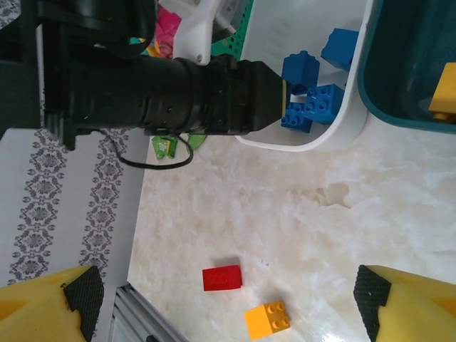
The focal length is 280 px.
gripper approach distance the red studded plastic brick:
9.0 in.
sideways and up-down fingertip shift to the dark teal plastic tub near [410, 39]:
6.6 in to the right, 2.9 in up.
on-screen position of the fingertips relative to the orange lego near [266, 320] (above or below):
Above.
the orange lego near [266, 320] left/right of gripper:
Right.
